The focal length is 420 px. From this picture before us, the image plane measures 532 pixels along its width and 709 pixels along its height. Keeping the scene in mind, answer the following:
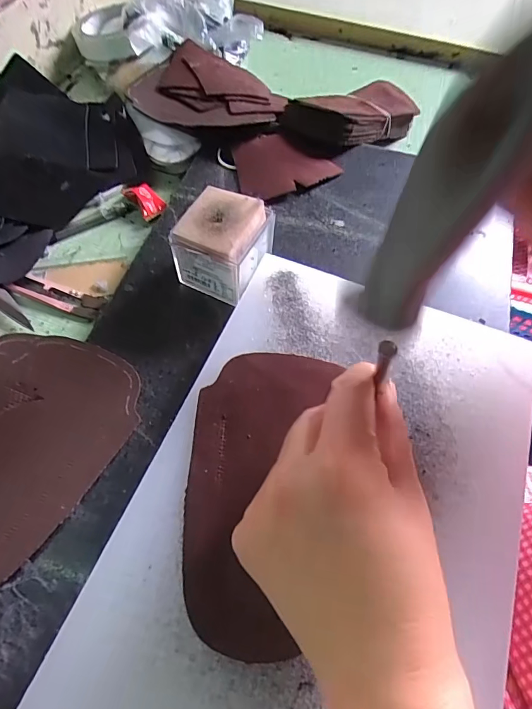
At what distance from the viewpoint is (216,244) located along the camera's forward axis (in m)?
0.281

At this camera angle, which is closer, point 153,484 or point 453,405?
point 153,484

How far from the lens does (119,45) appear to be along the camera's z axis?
44.3 cm

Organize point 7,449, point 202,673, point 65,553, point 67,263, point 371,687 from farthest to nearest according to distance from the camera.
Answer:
point 67,263, point 7,449, point 65,553, point 202,673, point 371,687

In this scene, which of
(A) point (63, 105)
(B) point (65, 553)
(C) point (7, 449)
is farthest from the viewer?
(A) point (63, 105)

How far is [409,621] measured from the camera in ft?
0.477

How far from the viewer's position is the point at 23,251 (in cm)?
36.0

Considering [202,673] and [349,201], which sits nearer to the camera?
[202,673]

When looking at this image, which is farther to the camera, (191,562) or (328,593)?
(191,562)

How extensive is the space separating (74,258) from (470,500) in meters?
0.352

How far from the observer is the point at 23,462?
10.25 inches

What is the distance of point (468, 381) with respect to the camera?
10.50 inches

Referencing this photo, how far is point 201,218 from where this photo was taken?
0.291m

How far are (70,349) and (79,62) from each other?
1.303 ft

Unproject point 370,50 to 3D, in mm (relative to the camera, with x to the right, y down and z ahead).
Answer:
(136, -394, 551)

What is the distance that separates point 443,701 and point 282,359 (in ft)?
0.576

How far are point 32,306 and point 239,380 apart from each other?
7.96 inches

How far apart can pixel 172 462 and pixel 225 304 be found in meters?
0.136

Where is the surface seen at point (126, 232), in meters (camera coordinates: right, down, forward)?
(-0.127, -0.111, 0.386)

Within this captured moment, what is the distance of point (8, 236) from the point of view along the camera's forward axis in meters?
0.361

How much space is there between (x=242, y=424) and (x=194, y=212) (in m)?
0.152

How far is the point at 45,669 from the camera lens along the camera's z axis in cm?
18.9

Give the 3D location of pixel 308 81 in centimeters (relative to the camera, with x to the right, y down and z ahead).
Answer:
(5.4, -35.3, 55.0)
